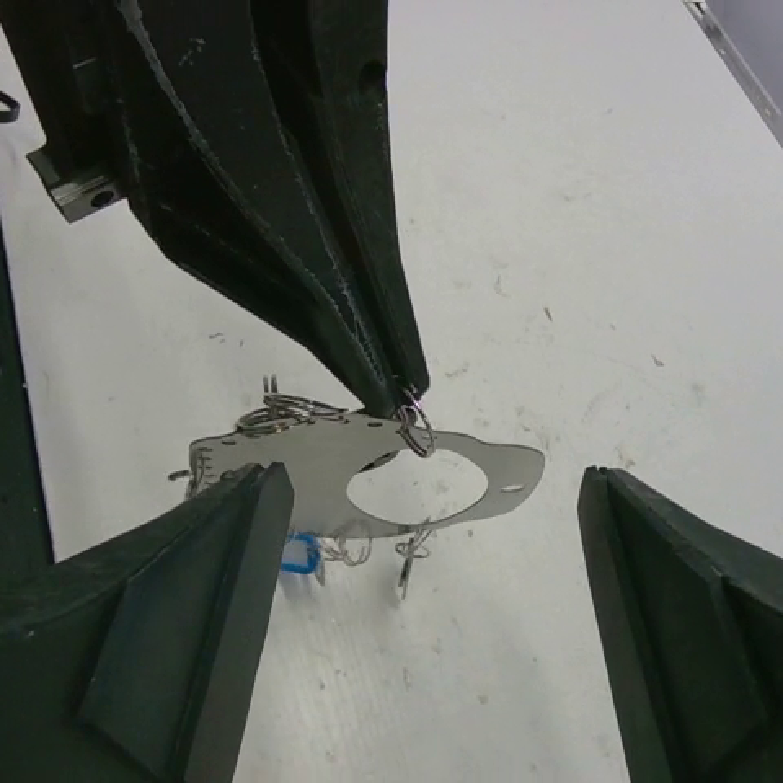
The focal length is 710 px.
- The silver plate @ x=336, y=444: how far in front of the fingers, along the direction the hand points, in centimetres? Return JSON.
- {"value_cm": 3.1}
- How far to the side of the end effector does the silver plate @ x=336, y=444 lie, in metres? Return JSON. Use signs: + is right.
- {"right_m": -0.026}
